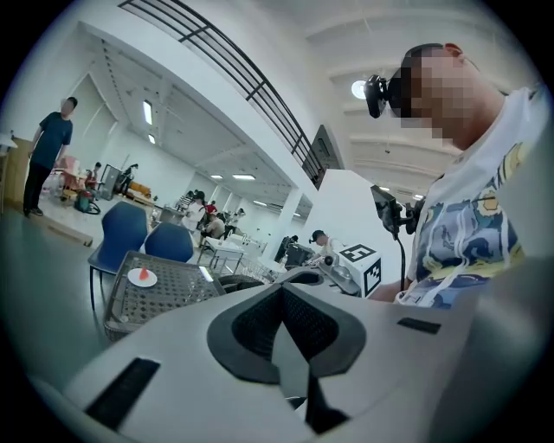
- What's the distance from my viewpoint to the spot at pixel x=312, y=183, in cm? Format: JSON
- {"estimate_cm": 362.5}
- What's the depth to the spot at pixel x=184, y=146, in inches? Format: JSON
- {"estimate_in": 147.7}
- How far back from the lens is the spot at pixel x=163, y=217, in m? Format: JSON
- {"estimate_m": 3.164}
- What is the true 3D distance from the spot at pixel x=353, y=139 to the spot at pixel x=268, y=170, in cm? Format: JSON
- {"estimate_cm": 441.4}
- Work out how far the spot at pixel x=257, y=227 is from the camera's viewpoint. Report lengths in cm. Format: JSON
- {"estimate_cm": 635.4}
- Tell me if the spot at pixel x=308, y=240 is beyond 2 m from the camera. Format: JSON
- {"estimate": true}
